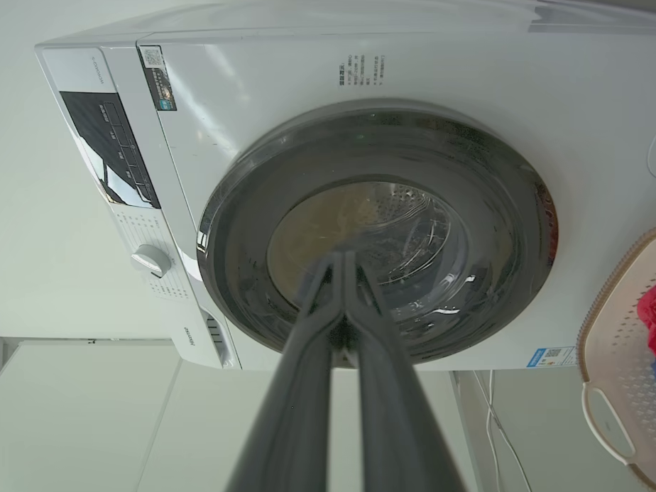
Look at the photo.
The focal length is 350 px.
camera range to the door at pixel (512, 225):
427mm.
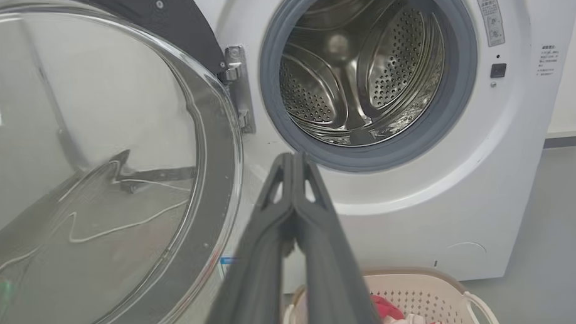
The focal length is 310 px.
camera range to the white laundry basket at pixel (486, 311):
443mm.
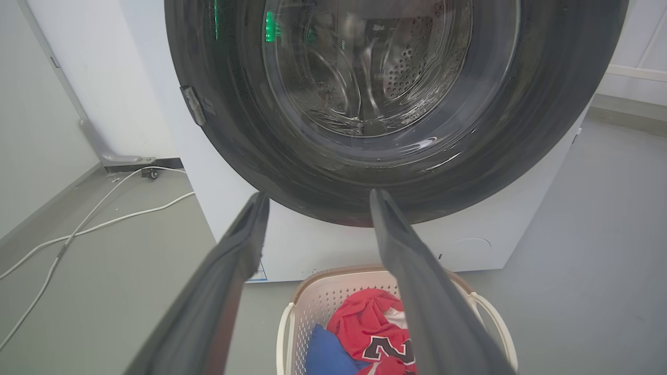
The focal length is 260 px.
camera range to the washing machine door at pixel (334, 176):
378mm.
